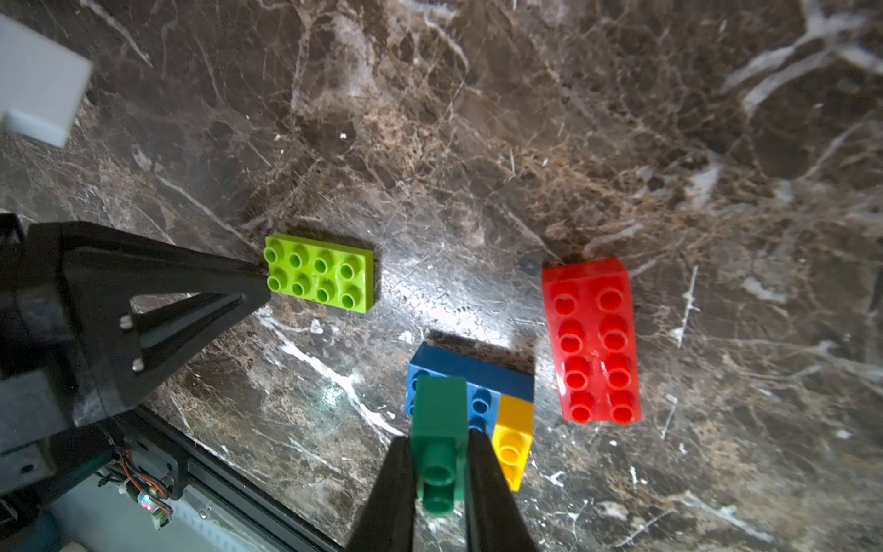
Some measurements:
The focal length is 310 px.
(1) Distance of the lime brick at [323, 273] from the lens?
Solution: 7 in
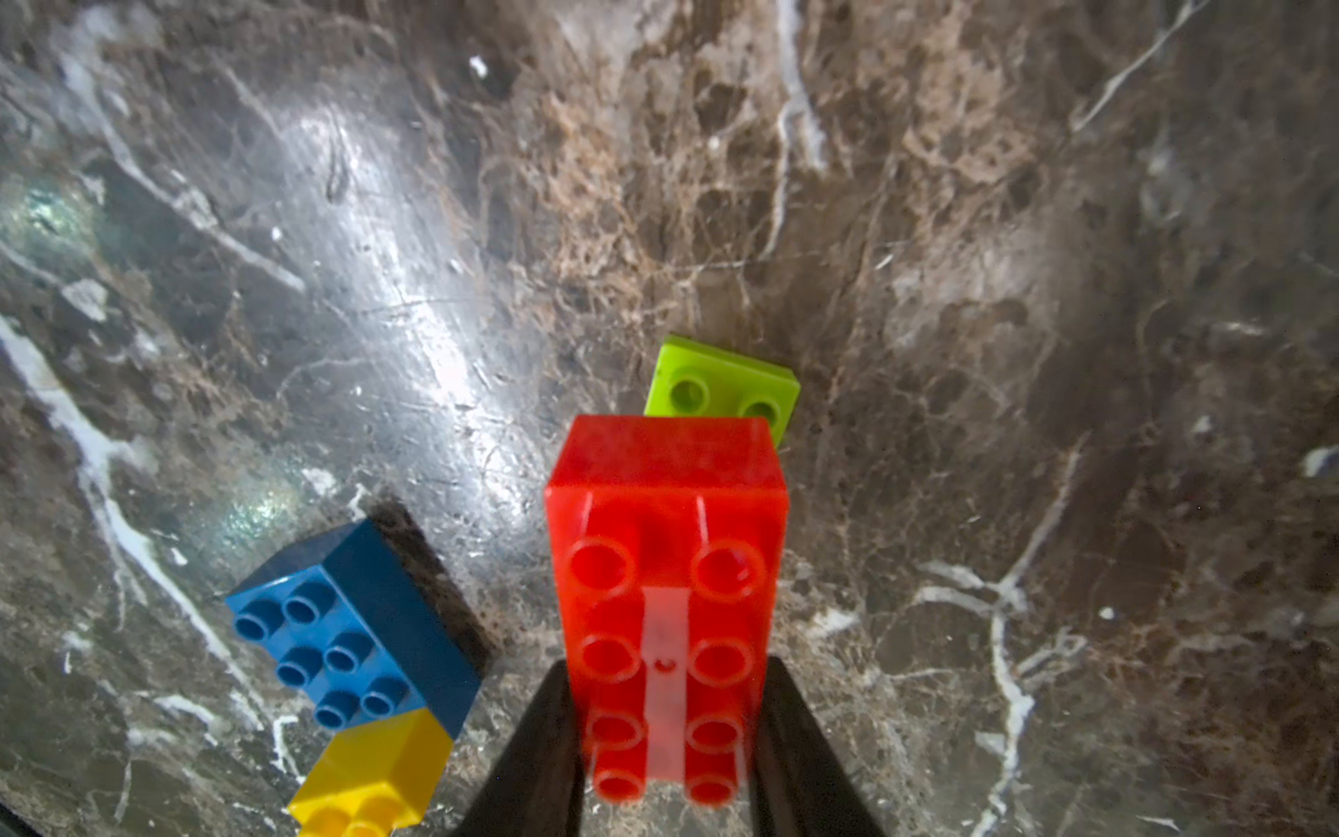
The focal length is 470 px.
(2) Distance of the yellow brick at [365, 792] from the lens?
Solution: 5 in
